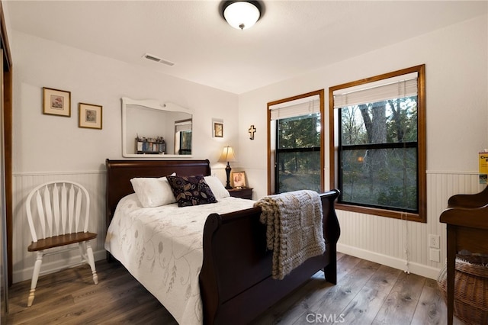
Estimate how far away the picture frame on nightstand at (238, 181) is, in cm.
401.6
